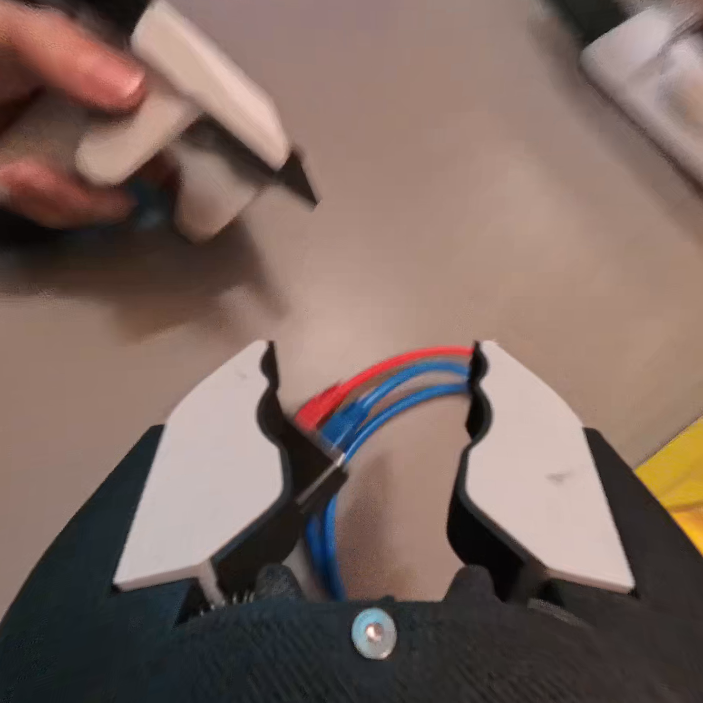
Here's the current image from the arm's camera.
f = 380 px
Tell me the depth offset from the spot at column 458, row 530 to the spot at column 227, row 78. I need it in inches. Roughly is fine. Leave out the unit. 2
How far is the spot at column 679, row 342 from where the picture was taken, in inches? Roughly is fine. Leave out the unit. 11
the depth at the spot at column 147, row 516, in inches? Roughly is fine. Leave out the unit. 3
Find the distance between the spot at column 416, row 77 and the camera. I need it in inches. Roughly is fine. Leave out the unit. 13
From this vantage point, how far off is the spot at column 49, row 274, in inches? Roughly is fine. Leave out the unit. 8
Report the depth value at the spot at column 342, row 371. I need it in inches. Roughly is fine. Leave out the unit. 9
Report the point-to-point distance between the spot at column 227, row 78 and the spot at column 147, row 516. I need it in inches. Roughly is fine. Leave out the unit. 5
